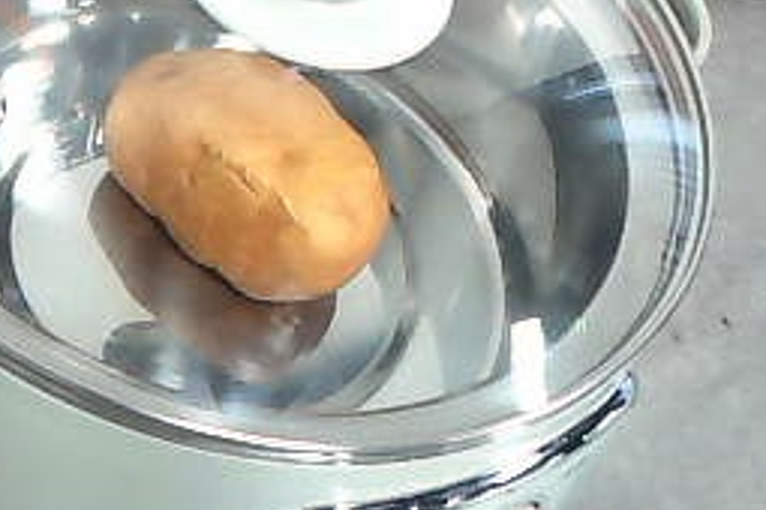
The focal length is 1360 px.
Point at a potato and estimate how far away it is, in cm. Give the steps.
Position in the image: (229, 145)
Edge pixels: (144, 63), (352, 271)
Apparent span = √((352 - 144)² + (271 - 63)²) = 294 px
Physical span ≈ 8.9 cm
Distance = focal length × physical span / apparent span = 1360 × 8.9 / 294 = 41.2 cm
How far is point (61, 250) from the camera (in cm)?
42.1
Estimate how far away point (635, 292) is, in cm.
34.7
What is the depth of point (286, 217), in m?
0.380
